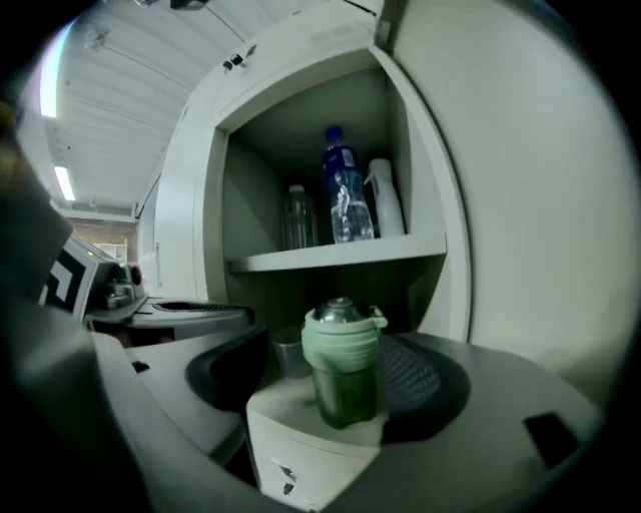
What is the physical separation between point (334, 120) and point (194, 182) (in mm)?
254

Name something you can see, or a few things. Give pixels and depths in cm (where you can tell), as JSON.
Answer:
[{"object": "clear jar", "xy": [297, 216]}, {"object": "locker shelf", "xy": [330, 258], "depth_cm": 15.7}, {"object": "white bottle", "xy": [386, 199], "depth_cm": 29.2}, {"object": "blue cap", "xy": [335, 133], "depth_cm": 23.2}]

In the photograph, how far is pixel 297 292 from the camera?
39.1 cm

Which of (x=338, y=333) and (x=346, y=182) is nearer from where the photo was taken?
(x=338, y=333)

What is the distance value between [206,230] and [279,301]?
0.699 feet

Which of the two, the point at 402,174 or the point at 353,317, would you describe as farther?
the point at 402,174

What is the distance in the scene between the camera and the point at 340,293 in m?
0.496

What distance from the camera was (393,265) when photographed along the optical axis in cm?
43.0

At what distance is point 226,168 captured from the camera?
21.8 centimetres

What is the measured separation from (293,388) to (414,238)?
0.876 feet

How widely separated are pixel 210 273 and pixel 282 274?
0.606 feet

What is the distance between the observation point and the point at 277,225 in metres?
0.345

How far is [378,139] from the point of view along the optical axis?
0.877 ft

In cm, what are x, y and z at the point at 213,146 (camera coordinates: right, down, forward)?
(-15.8, -16.2, 16.7)

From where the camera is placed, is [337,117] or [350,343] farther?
[337,117]

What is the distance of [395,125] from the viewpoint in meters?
0.190

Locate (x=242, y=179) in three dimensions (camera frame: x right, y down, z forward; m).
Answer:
(-0.146, -0.142, 0.248)

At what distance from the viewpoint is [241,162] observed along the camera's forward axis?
9.63 inches
